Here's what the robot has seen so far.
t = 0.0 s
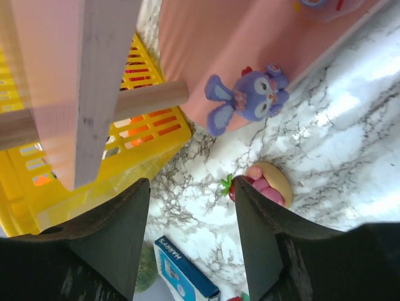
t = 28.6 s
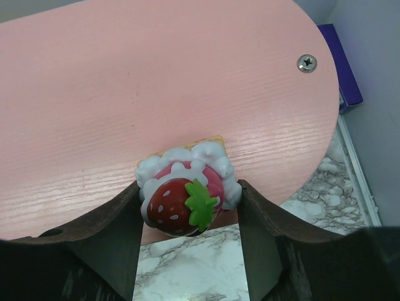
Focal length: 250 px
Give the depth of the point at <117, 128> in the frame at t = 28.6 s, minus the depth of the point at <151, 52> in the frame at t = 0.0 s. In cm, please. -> -21.9
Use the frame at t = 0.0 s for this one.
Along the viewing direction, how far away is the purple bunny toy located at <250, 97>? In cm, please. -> 17.1
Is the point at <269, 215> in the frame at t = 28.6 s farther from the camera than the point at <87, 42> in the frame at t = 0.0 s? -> Yes.
